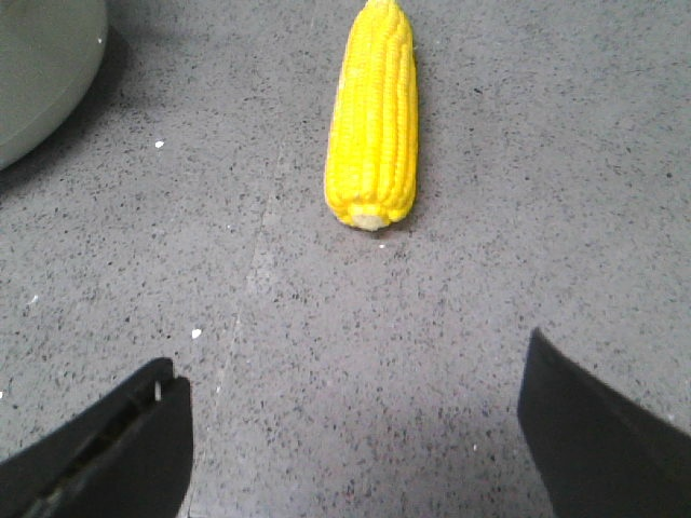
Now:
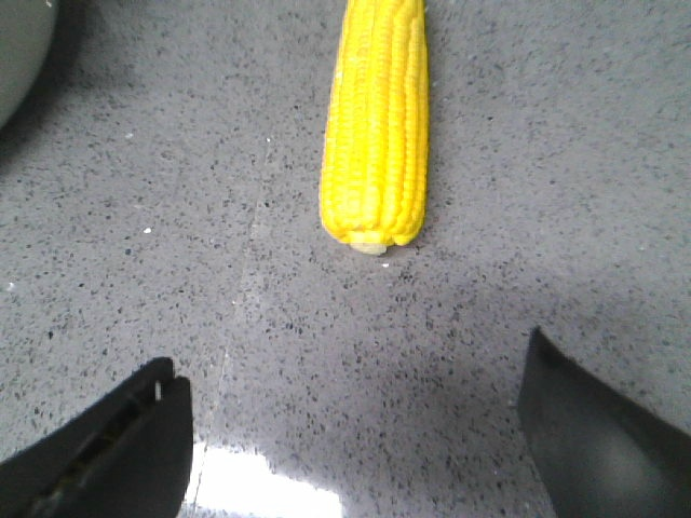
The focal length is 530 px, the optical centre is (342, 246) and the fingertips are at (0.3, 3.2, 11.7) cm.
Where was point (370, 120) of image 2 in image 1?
[368, 114]
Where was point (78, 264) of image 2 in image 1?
[108, 247]
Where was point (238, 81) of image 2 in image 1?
[255, 102]
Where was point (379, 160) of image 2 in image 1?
[375, 143]
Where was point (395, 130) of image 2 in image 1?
[389, 122]
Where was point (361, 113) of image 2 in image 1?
[360, 109]
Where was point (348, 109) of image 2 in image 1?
[349, 108]
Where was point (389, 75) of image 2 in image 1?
[383, 81]
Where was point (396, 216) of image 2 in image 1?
[390, 189]
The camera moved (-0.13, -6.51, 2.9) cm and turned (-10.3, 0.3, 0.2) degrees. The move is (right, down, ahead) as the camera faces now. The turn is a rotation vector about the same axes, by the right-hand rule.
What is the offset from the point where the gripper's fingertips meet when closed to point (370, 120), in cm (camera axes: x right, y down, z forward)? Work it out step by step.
Same point in image 1: (368, 114)
Lens distortion: small
Without the rotation = (368, 114) rotated by (10.3, -0.3, -0.2) degrees = (366, 7)
Parallax in y = 7 - 120 = -113 px
Pixels from centre = 7 - 246 = -239 px
Depth = (focal length * move down - pixels from centre * move ahead) / parallax = (530 * (-6.51) - (-239) * 2.9) / (-113) = (-3450.3 - (-693.1)) / (-113) = -2757.2 / (-113) = 24.4 cm
Right of the camera = (x - centre x) * depth / focal length = (370 - 342) * 24.4 / 530 = 1.3 cm
Down from the camera = (y - centre y) * depth / focal length = (120 - 246) * 24.4 / 530 = -5.8 cm
Offset = (right, down, depth) - fingertips = (1.3, -5.8, 24.4) - (0.3, 3.2, 11.7) = (1.0, -9.0, 12.7) cm
Would closing now pinch that exact spot? no
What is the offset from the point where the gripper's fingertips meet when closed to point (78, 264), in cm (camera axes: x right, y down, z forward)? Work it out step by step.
Same point in image 1: (108, 247)
Lens distortion: small
Without the rotation = (108, 247) rotated by (10.3, -0.3, -0.2) degrees = (101, 151)
Parallax in y = 151 - 264 = -113 px
Pixels from centre = 151 - 246 = -95 px
Depth = (focal length * move down - pixels from centre * move ahead) / parallax = (530 * (-6.51) - (-95) * 2.9) / (-113) = (-3450.3 - (-275.5)) / (-113) = -3174.8 / (-113) = 28.1 cm
Right of the camera ≈ -13.8 cm
Down from the camera ≈ 1.0 cm
Offset = (right, down, depth) - fingertips = (-13.8, 1.0, 28.1) - (0.3, 3.2, 11.7) = (-14.1, -2.2, 16.4) cm
Would closing now pinch that exact spot? no
